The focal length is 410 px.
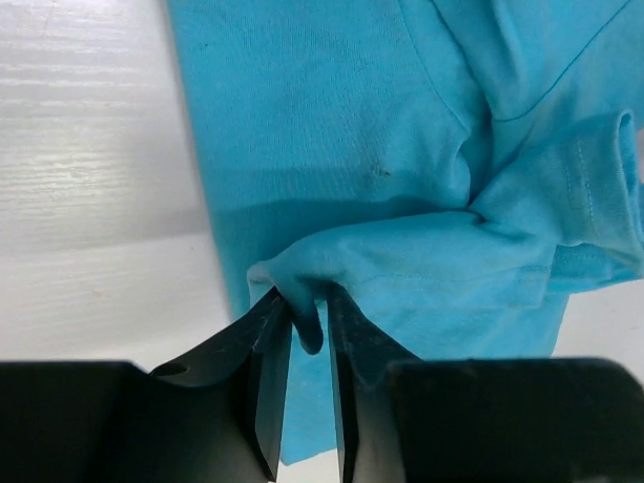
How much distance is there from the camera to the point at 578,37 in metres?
0.142

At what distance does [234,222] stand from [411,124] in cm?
7.8

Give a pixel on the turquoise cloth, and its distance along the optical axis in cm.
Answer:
[333, 116], 15.0 cm

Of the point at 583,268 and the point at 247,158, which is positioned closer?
the point at 247,158

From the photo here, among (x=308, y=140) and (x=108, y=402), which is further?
(x=308, y=140)

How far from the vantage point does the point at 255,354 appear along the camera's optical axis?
0.274 feet

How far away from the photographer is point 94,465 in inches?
1.16

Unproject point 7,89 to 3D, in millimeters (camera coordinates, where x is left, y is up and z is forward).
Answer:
(95, 46, 124)

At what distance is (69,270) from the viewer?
0.526ft

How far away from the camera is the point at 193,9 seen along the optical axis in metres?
0.122

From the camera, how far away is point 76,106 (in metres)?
0.131

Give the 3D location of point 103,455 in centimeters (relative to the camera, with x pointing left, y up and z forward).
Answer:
(1.6, -1.6, 3.0)

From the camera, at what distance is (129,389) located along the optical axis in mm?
34

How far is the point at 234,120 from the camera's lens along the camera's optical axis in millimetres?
143

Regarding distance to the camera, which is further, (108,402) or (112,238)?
(112,238)

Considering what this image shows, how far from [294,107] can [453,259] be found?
0.081 metres

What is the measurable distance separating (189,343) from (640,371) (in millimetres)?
391

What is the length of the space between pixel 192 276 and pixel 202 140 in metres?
0.062
